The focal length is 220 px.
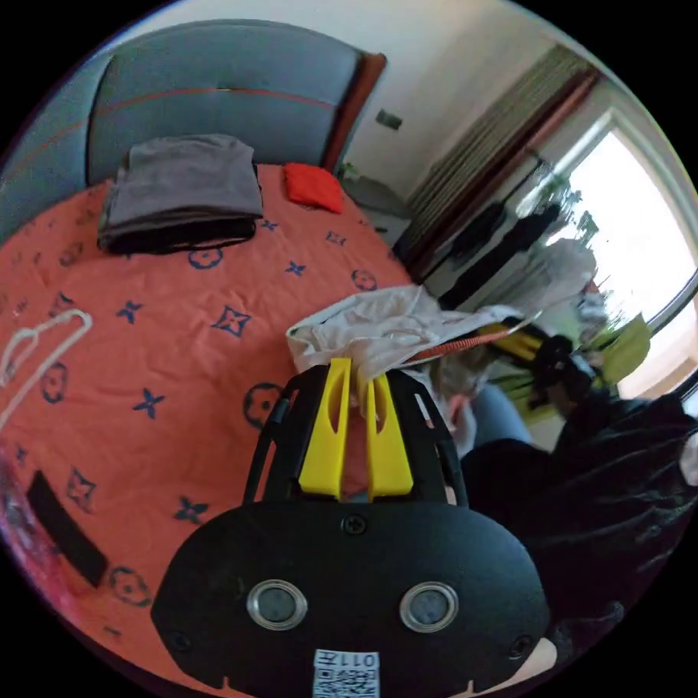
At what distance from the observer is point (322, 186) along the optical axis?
74.8 cm

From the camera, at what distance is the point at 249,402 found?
337mm

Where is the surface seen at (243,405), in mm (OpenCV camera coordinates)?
(-178, 94, 330)

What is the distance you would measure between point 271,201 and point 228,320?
521 mm

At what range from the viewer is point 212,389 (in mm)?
316

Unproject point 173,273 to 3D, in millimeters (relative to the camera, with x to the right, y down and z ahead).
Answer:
(-386, -171, 366)

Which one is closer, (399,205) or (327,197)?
(327,197)

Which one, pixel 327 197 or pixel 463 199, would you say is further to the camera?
pixel 463 199

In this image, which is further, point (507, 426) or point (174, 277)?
point (507, 426)

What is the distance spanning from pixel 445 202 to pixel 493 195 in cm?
39.5

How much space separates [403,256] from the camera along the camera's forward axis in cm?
175.2

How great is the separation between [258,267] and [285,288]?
0.293 feet

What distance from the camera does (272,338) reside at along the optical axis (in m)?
0.416

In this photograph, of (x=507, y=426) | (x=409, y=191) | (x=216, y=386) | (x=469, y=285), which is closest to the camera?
(x=216, y=386)

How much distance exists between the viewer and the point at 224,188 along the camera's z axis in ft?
1.276

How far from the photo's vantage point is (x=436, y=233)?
62.28 inches

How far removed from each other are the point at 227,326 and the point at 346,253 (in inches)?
17.54

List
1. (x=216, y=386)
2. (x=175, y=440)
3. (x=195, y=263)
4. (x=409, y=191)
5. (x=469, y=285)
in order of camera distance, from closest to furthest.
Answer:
(x=175, y=440)
(x=216, y=386)
(x=195, y=263)
(x=469, y=285)
(x=409, y=191)

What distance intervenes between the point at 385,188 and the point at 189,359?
176.3 cm

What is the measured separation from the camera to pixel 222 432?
0.294 meters

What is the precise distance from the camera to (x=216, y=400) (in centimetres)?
31.2

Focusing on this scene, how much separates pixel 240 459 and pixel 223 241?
1.681 feet

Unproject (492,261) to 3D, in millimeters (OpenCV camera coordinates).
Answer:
(884, -548, 1097)
